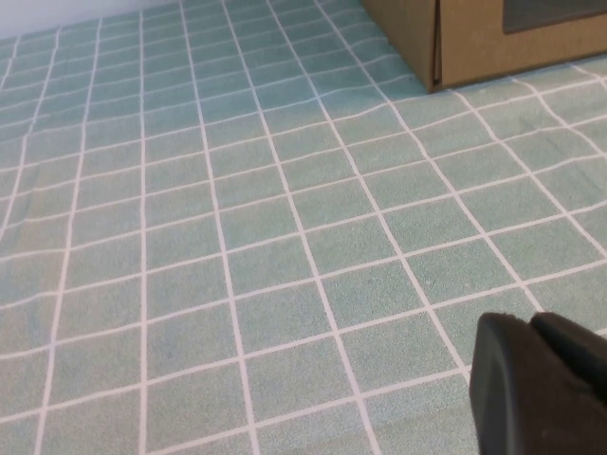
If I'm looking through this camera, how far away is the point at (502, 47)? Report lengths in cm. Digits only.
41.3

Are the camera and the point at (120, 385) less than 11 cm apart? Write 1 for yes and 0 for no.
0

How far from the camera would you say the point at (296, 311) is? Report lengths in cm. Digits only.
29.7

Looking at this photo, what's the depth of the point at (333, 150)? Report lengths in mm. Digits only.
405

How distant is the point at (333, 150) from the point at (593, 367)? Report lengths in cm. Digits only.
33.3

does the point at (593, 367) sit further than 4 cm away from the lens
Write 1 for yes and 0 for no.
1

